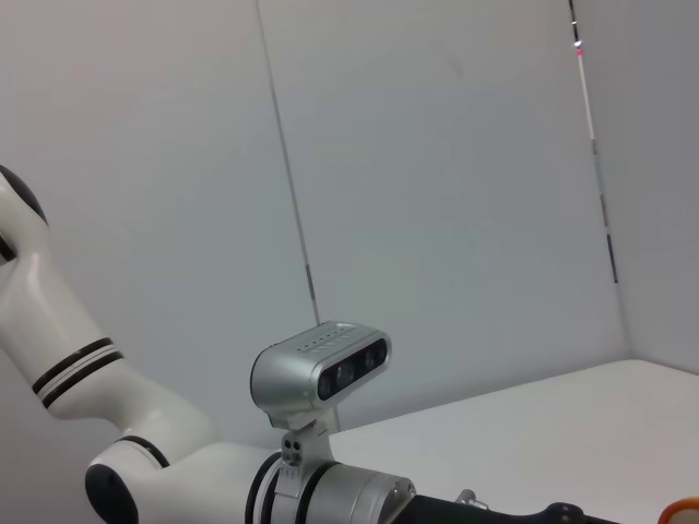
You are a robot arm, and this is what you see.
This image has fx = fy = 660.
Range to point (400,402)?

Point (400,402) sits about 89 centimeters away.

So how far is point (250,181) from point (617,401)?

About 52 centimeters.

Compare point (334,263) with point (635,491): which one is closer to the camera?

Point (635,491) is closer.

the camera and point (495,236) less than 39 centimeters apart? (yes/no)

No.

